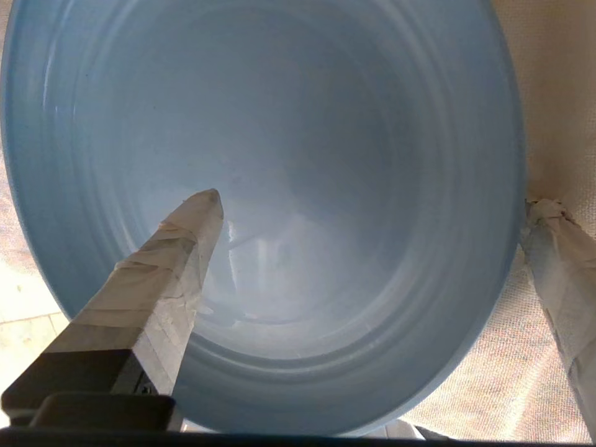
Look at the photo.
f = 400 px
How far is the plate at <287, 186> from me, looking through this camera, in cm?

14.6 centimetres

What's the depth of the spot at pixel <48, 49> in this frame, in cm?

16.0 centimetres

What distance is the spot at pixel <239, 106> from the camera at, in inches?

5.7 inches

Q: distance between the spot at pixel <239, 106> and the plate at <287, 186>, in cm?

3.3 centimetres

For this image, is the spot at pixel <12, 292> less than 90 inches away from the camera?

yes

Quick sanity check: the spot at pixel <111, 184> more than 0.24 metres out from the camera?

no

